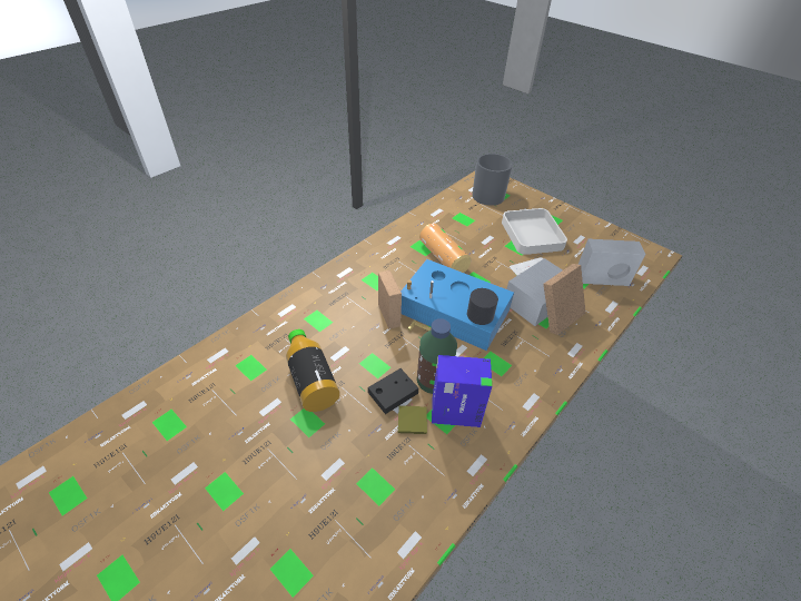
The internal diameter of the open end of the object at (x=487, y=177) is 8 centimetres.
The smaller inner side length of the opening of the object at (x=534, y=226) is 11 centimetres.
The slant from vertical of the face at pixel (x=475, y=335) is 0°.
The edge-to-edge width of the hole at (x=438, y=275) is 3 centimetres.
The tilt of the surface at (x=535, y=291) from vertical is 89°.
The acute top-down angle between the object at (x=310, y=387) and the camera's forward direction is 26°.
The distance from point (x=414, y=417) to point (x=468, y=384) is 13 centimetres.
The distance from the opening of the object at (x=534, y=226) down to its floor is 2 centimetres.
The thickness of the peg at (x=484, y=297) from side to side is 5 centimetres.
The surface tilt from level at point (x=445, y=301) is 0°.
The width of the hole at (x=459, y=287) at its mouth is 4 centimetres.
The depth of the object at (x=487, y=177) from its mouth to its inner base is 9 centimetres.
